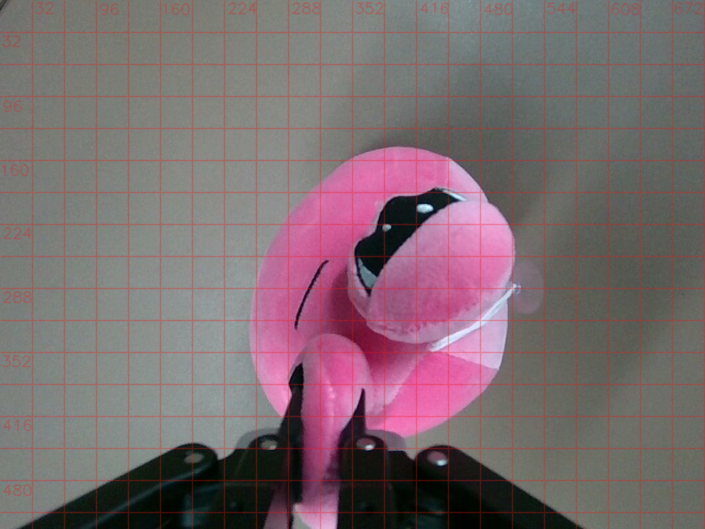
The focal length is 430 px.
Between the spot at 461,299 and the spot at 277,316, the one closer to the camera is the spot at 461,299.
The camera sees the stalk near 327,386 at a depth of 14 cm.
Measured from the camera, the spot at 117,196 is 32 cm away.
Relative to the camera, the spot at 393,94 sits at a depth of 31 cm.
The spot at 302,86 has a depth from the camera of 31 cm.
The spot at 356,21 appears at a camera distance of 30 cm.
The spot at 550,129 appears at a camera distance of 31 cm.
